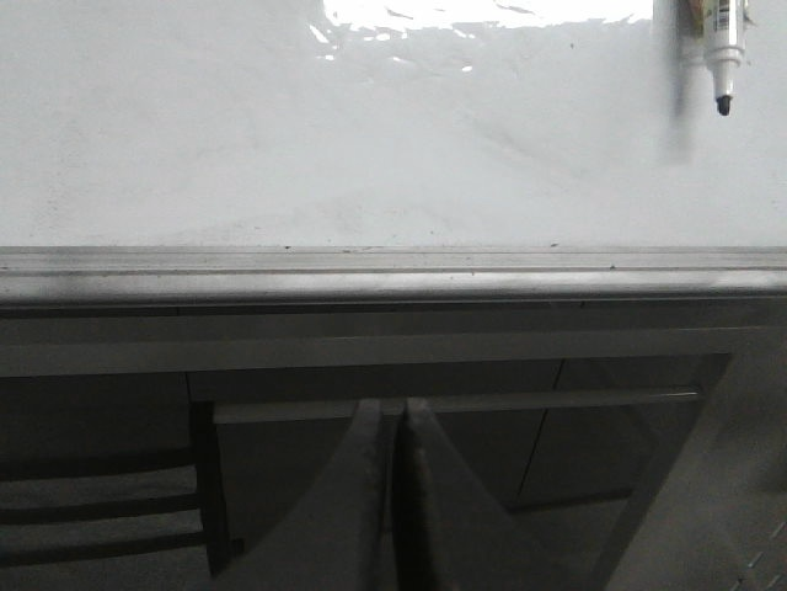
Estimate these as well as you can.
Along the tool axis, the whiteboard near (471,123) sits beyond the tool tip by 15 cm.
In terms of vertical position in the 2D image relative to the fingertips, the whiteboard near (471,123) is further up.
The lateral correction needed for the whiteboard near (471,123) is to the right.
